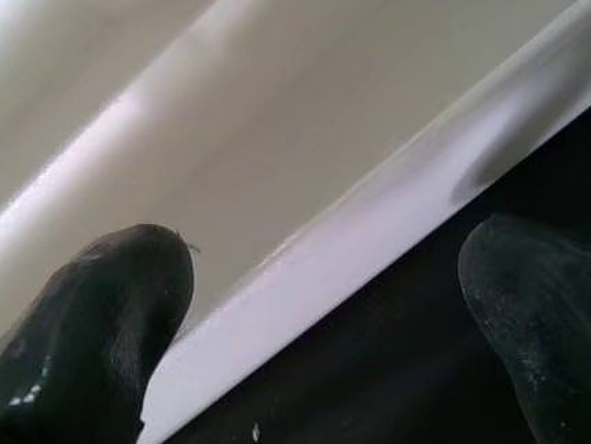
1. depth of pixel (150, 307)
[metres] Digits only.
0.08
2. depth of pixel (579, 265)
[metres] Digits only.
0.07
3. depth of pixel (114, 270)
[metres] Digits only.
0.07
4. depth of pixel (507, 287)
[metres] Digits only.
0.09
5. depth of pixel (540, 430)
[metres] Digits only.
0.08
